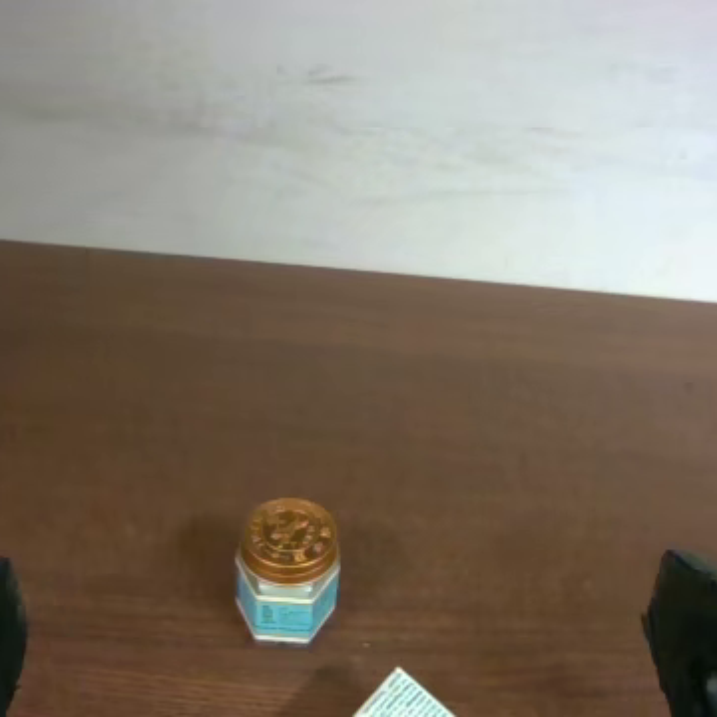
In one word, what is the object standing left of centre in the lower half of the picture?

Jar

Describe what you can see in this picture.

A small hexagonal jar with a gold lid and a light blue label stands on a dark brown wooden surface, with a pale surface behind it, part of a white printed item at the bottom edge, and dark gripper tips at both sides.

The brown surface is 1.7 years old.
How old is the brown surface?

The brown surface is 1.7 years old.

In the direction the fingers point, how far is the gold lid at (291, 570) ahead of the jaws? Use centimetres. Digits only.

12

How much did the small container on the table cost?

I can't tell its price from the photo.

